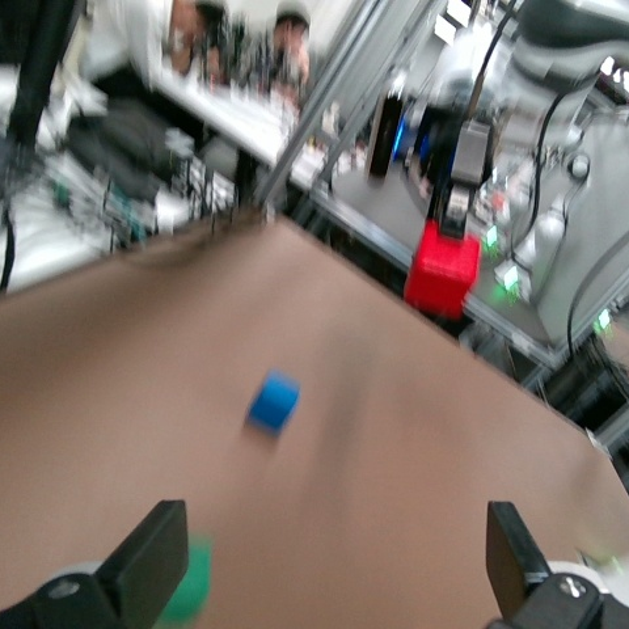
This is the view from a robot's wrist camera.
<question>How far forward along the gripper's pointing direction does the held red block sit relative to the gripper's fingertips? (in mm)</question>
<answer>187 millimeters</answer>
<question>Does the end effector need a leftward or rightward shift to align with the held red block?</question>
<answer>right</answer>
